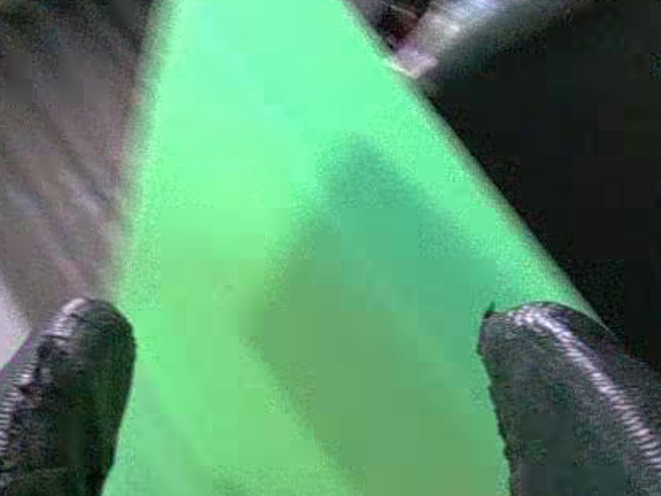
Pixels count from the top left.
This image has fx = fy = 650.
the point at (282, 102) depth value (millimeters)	342
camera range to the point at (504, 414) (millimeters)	95
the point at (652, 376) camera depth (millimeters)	76
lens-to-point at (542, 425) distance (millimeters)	84
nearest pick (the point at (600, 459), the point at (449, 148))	point at (600, 459)
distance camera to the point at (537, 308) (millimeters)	92
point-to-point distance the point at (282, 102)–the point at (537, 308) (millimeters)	269
